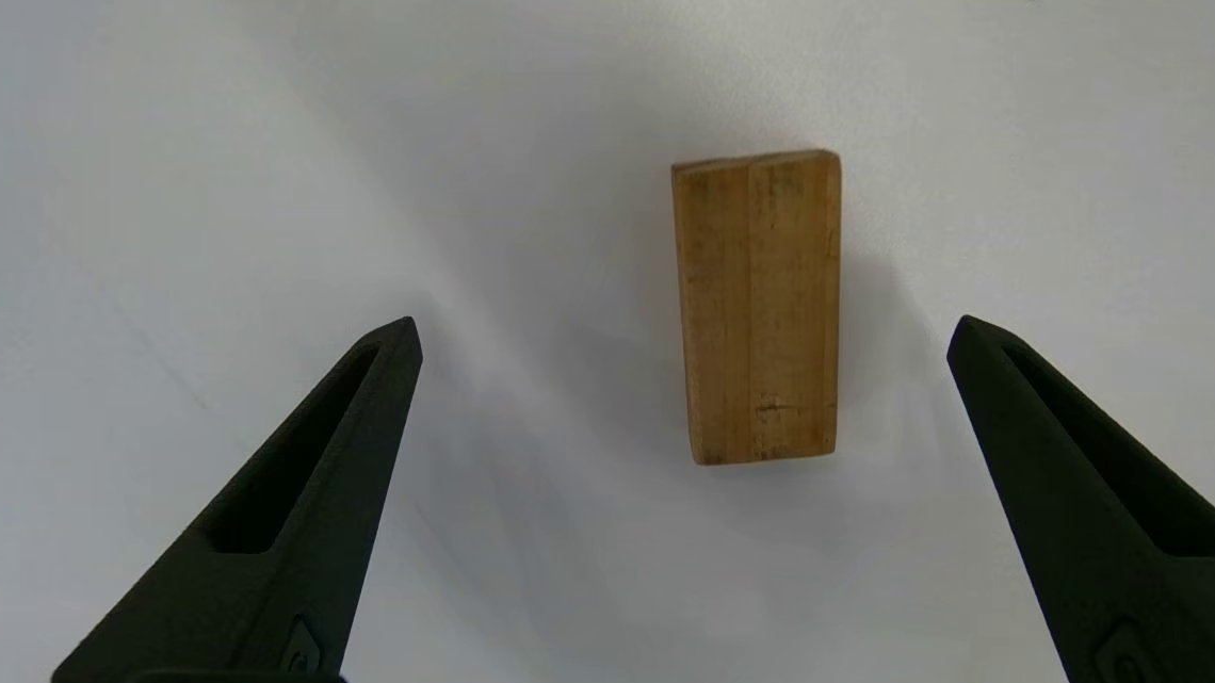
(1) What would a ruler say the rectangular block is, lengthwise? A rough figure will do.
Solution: approx. 6 centimeters
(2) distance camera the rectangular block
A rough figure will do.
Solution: approx. 13 centimeters
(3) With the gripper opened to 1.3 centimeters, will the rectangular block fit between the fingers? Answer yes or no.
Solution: no
